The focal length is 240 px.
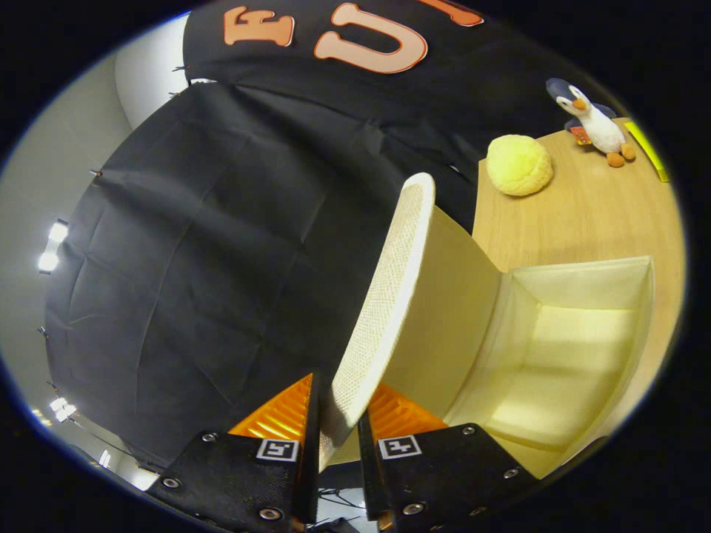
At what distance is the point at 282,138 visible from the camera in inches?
30.69

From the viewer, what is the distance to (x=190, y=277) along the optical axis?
629 mm

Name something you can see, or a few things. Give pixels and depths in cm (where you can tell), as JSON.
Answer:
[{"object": "wooden desk", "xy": [561, 222]}, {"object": "open cream box", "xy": [643, 311]}, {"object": "toy penguin", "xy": [595, 122]}, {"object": "box lid", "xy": [387, 296]}, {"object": "yellow plush ball", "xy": [518, 166], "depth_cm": 41.7}]

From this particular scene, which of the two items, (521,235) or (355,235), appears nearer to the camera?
(521,235)

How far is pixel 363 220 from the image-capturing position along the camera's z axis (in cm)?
88.6

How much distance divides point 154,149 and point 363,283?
3.336ft

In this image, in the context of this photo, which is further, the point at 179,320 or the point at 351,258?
the point at 351,258

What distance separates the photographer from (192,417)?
558 mm

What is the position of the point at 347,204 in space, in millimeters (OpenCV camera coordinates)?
(-25, -261, 866)

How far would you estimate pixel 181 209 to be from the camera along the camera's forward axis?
0.626 m

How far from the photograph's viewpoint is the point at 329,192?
0.839 meters

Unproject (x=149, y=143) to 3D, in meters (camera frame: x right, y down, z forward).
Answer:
(-0.772, -0.575, 0.557)

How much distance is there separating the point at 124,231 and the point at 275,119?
0.746 m

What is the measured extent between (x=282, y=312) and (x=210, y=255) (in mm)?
314

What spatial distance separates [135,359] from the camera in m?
0.502

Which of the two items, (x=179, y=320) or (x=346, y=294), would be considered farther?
(x=346, y=294)

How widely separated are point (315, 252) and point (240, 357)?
47.6 centimetres

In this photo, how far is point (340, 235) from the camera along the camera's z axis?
2.767 feet
